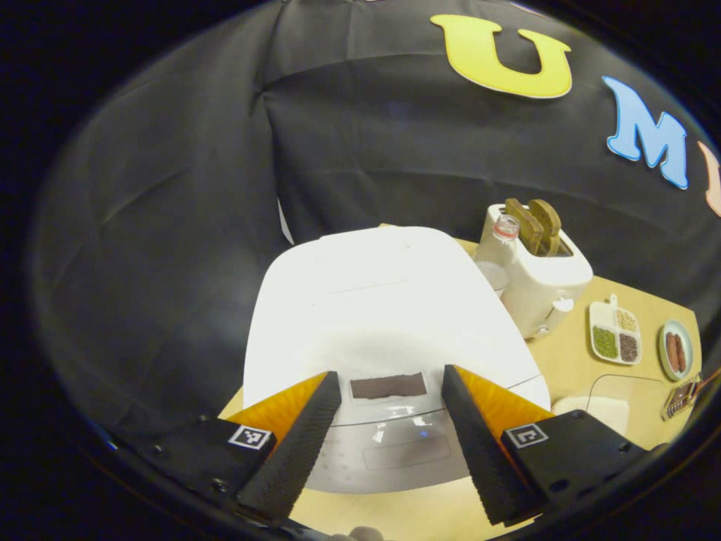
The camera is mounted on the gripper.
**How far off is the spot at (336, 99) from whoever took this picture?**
I'd estimate 13.2 in.

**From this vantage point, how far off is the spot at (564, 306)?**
Roughly 9.5 in.

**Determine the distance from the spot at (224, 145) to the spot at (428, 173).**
Somewhere around 18.1 in.

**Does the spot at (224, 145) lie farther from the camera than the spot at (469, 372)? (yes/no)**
yes

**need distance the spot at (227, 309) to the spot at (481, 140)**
About 28.6 in, straight-line.

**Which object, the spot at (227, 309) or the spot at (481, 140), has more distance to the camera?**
The spot at (227, 309) is farther.

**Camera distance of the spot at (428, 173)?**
Approximately 17.1 in.

